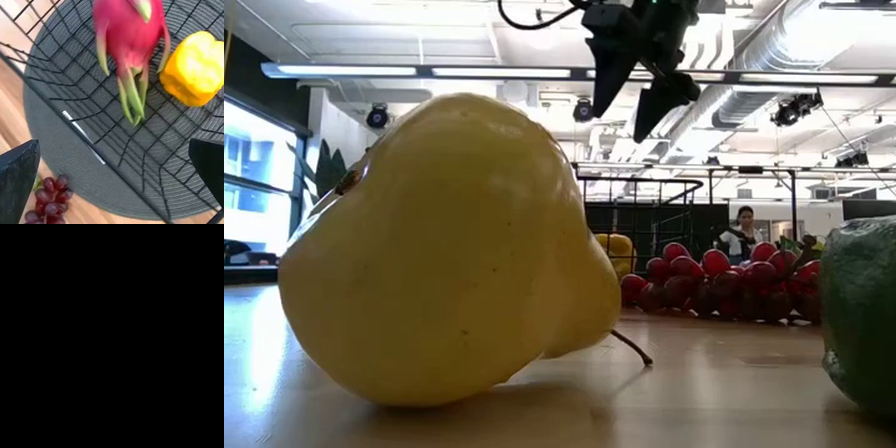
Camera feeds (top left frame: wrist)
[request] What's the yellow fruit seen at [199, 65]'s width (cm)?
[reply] 6.7cm wide.
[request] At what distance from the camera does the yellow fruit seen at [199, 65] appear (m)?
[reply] It's roughly 0.226m from the lens.
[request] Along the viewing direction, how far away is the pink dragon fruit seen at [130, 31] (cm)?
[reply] Close to 22.8cm.
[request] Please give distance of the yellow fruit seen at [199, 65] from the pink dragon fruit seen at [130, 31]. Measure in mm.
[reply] That's roughly 86mm.
